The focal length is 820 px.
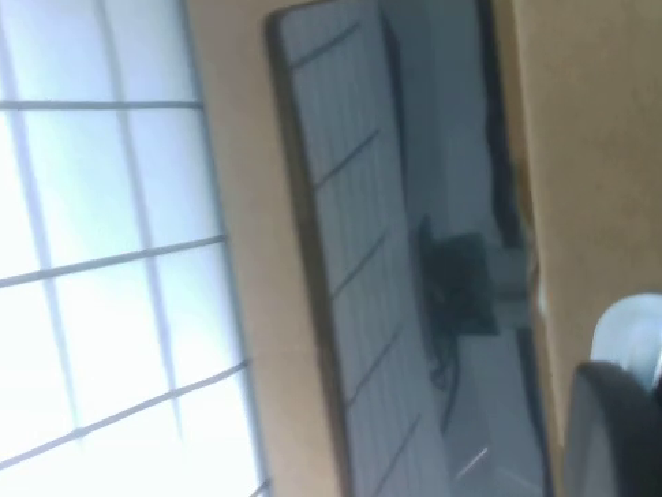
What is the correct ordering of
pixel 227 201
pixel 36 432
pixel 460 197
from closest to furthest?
pixel 36 432 → pixel 460 197 → pixel 227 201

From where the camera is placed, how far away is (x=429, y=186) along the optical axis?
0.26 metres

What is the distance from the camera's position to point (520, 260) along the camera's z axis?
254 millimetres

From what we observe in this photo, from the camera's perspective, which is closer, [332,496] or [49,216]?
[49,216]

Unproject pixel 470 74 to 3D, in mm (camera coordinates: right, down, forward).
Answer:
(42, -52, 250)

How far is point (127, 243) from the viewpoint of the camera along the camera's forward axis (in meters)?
0.27

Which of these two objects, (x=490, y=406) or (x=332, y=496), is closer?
(x=490, y=406)

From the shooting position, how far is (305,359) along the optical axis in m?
0.29

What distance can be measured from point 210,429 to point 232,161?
9.6 centimetres

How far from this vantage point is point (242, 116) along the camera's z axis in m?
0.29

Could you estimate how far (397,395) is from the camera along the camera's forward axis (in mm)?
279

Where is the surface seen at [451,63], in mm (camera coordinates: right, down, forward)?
(36, -56, 252)

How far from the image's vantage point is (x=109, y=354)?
0.844ft

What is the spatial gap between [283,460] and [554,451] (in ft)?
0.33

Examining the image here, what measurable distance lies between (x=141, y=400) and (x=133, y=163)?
0.08 meters

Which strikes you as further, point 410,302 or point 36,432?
point 410,302

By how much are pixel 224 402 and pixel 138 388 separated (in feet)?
0.14

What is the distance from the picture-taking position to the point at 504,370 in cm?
26.1

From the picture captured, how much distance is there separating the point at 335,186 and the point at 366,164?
14 millimetres

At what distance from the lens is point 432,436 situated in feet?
0.90

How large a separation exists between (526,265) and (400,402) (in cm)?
6.5

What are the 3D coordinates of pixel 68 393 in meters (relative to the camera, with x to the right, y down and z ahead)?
(-0.077, 0.043, 0.243)

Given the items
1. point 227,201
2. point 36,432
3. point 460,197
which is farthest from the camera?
point 227,201
